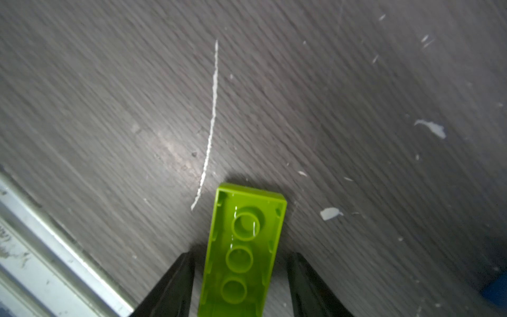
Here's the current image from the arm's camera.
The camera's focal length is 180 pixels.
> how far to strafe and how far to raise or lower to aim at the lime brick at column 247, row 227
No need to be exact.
right: 0 cm, up: 2 cm
